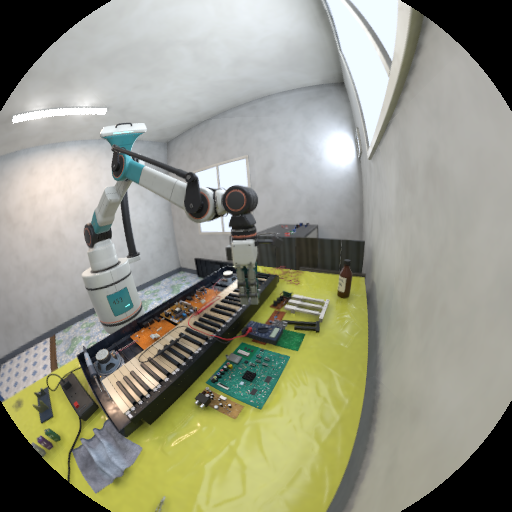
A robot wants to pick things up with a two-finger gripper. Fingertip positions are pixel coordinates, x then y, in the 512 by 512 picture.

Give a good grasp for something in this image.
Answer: [[197, 410], [227, 394]]

